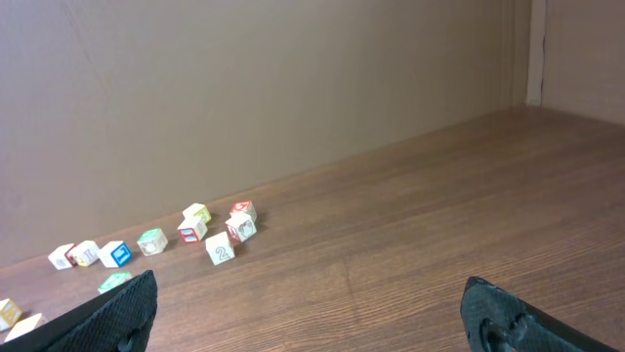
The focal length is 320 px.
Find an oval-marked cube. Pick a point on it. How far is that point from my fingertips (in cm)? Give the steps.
Where the fingertips would meet: at (308, 291), depth ≈ 9.5 cm
Oval-marked cube: at (115, 253), depth ≈ 49.6 cm
Ahead = object depth - fingertip depth = 49.6 - 9.5 = 40.1 cm
Right of the fingertips ≈ -30.6 cm
Down from the fingertips ≈ 8.9 cm
Straight-line distance = sqrt(ahead^2 + right^2 + down^2) = sqrt(40.1^2 + (-30.6)^2 + 8.9^2) = 51.2 cm
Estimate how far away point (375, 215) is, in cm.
44.1
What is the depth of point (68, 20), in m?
0.47
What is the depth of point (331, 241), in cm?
41.8
